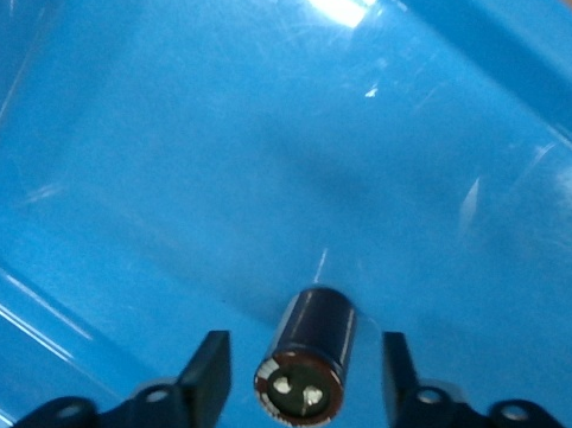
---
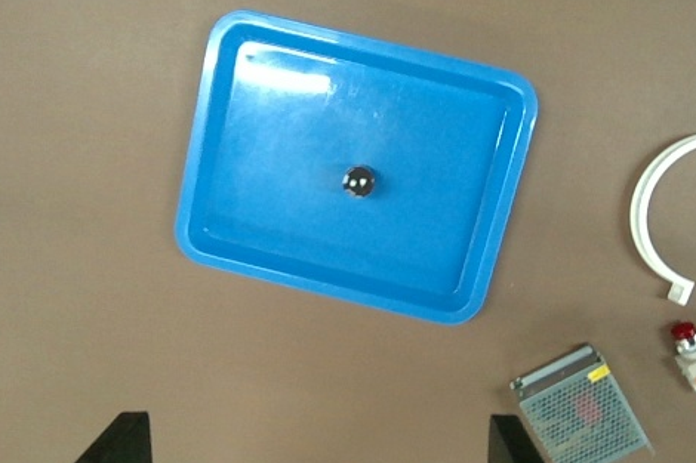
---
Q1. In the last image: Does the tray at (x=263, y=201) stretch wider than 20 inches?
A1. No

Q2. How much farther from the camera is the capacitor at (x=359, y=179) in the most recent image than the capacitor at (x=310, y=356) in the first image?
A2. 16.4 inches

